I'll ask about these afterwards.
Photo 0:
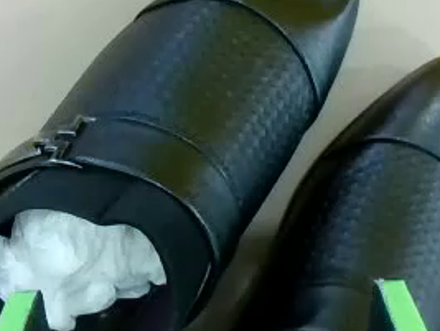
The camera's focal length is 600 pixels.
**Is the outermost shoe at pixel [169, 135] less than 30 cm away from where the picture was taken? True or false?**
true

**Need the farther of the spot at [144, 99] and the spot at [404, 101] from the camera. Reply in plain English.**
The spot at [404, 101], by depth.

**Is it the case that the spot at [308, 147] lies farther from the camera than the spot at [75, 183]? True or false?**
true

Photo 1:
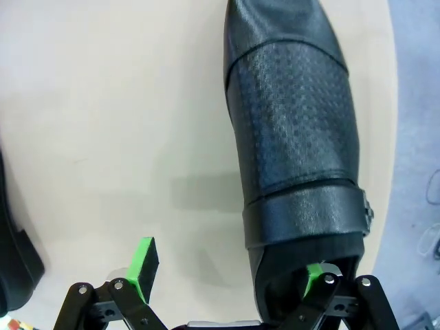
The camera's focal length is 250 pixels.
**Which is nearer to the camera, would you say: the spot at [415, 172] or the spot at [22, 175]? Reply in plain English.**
That's the spot at [22, 175].

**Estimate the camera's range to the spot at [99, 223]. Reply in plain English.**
Maybe 22.0 cm.

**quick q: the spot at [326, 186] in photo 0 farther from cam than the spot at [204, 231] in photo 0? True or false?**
true

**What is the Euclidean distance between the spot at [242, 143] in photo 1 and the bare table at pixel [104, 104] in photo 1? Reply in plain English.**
approx 11.9 cm

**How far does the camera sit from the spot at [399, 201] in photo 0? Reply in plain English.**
Close to 22.2 cm.

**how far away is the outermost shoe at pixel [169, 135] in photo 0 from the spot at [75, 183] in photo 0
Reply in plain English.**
They're about 3.4 cm apart.

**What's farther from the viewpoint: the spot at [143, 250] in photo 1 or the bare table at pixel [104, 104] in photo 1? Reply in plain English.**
That would be the bare table at pixel [104, 104] in photo 1.

